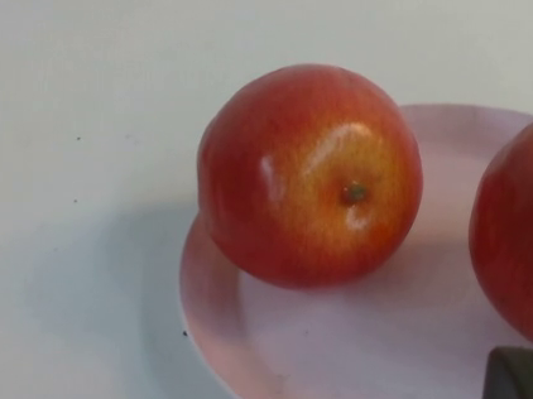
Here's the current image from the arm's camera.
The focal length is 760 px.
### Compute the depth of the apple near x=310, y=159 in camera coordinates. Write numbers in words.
Two hundred twenty-three millimetres.

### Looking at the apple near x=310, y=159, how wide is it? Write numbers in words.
Seventy millimetres.

